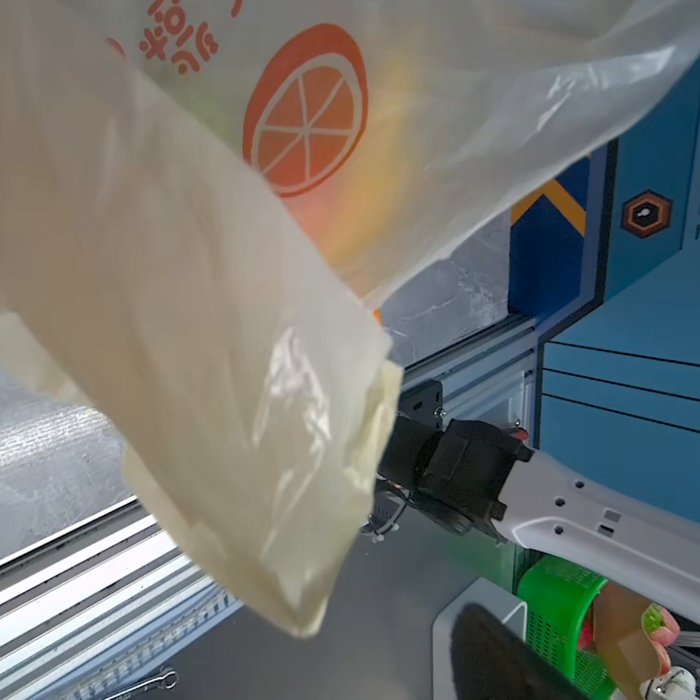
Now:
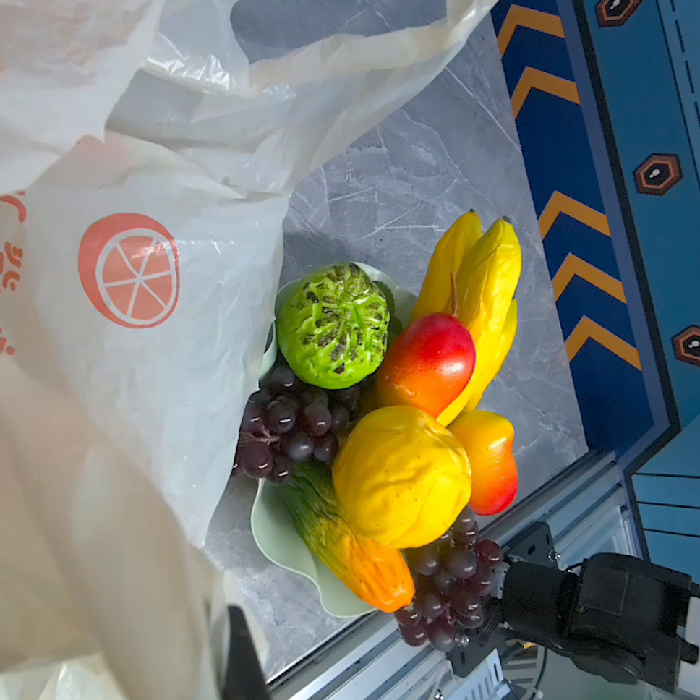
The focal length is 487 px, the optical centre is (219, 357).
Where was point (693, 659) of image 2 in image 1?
[500, 516]
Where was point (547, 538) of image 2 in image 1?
[437, 396]
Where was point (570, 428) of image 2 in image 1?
[493, 291]
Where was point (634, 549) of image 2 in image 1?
[527, 411]
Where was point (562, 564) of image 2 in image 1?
[446, 421]
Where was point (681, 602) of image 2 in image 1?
[508, 465]
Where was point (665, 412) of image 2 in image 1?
[593, 283]
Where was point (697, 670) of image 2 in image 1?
[503, 525]
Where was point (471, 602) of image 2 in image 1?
moved
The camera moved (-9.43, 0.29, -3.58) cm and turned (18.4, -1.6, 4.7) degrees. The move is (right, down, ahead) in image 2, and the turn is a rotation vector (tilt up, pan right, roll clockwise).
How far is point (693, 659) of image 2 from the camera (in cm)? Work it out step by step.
Match in image 1: (500, 516)
Lens distortion: small, but non-square pixels can throw off triangulation
Depth: about 33.6 cm
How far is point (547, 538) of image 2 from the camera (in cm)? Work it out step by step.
Match in image 1: (437, 396)
Lens distortion: small, but non-square pixels can throw off triangulation
Depth: about 54.6 cm
